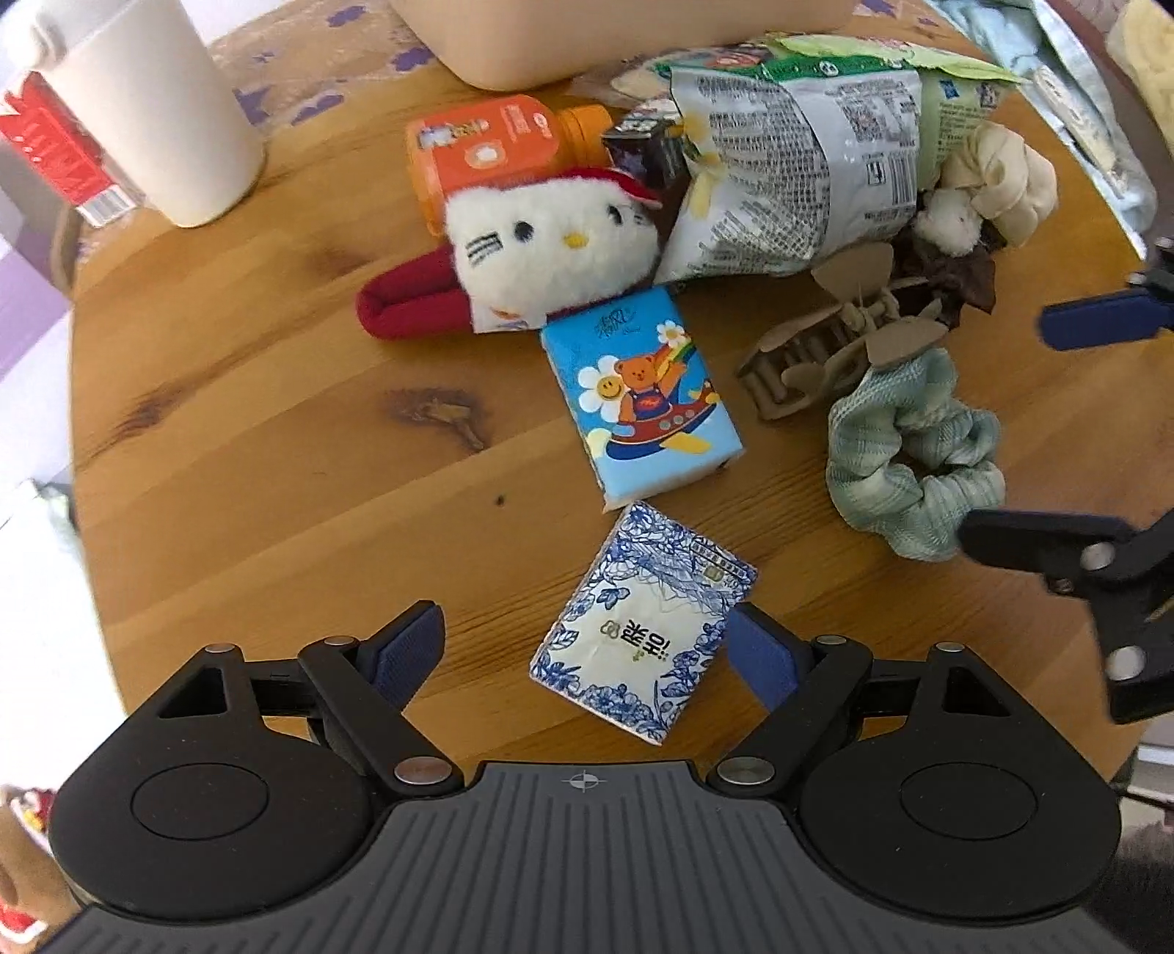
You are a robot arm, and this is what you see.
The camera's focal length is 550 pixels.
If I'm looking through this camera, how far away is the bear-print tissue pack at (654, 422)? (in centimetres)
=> 15.9cm, roughly.
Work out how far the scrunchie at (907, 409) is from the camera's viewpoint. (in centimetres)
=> Approximately 15.7cm.
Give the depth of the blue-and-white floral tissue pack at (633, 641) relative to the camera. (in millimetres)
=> Close to 150mm.
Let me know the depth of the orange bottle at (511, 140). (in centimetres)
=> 15.7cm.
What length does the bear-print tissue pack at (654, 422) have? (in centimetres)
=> Roughly 6.1cm.
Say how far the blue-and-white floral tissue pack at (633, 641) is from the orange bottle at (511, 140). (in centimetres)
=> That's roughly 16.5cm.
